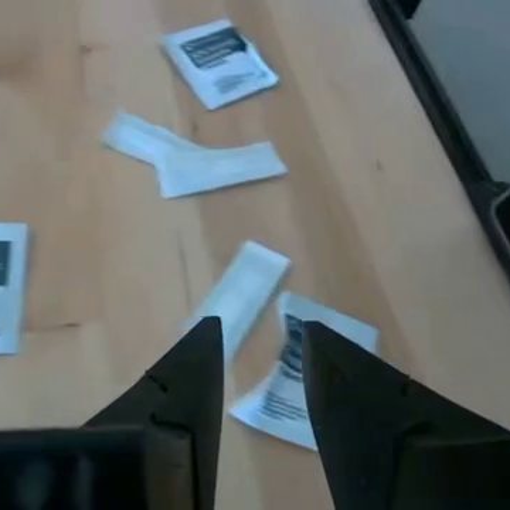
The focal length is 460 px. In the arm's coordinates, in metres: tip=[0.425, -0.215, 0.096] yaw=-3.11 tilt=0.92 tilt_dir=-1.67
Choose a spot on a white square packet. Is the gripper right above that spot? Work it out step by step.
White square packet: at (278, 401)
Going straight down, the gripper lands at: (221, 412)
Offset right in the image ≈ 0.021 m
Offset up in the image ≈ 0.004 m
Image right, in the arm's axes = (cos(yaw), sin(yaw)) = (cos(-3.11), sin(-3.11)) = (-1.000, -0.032)
Image up, in the arm's axes = (-sin(yaw), cos(yaw)) = (0.032, -1.000)
Move = offset right × image right + offset up × image up = 0.021 × (-1.000, -0.032) + 0.004 × (0.032, -1.000) = (-0.021, -0.005) m
Target = tip + move = (0.425, -0.215) + (-0.021, -0.005) = (0.404, -0.220) m
Length of the move = √((-0.021)² + (-0.005)²) = 0.022 m
Lined up (within 0.02 m)? 0.022 ≥ 0.02, so no
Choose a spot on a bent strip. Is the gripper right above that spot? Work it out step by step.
Bent strip: at (191, 156)
Going straight down, the gripper lands at: (221, 412)
Offset right in the image ≈ -0.017 m
Offset up in the image ≈ 0.118 m
Image right, in the arm's axes = (cos(yaw), sin(yaw)) = (cos(-3.11), sin(-3.11)) = (-1.000, -0.032)
Image up, in the arm's axes = (-sin(yaw), cos(yaw)) = (0.032, -1.000)
Move = offset right × image right + offset up × image up = -0.017 × (-1.000, -0.032) + 0.118 × (0.032, -1.000) = (0.021, -0.117) m
Target = tip + move = (0.425, -0.215) + (0.021, -0.117) = (0.446, -0.332) m
Length of the move = √(0.021² + (-0.117)²) = 0.119 m
Lined up (within 0.02 m)? 0.119 ≥ 0.02, so no
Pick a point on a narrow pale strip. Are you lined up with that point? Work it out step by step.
Narrow pale strip: at (241, 289)
Going straight down, the gripper lands at: (221, 412)
Offset right in the image ≈ 0.008 m
Offset up in the image ≈ 0.050 m
Image right, in the arm's axes = (cos(yaw), sin(yaw)) = (cos(-3.11), sin(-3.11)) = (-1.000, -0.032)
Image up, in the arm's axes = (-sin(yaw), cos(yaw)) = (0.032, -1.000)
Move = offset right × image right + offset up × image up = 0.008 × (-1.000, -0.032) + 0.050 × (0.032, -1.000) = (-0.006, -0.050) m
Target = tip + move = (0.425, -0.215) + (-0.006, -0.050) = (0.419, -0.265) m
Length of the move = √((-0.006)² + (-0.050)²) = 0.050 m
Lined up (within 0.02 m)? 0.050 ≥ 0.02, so no
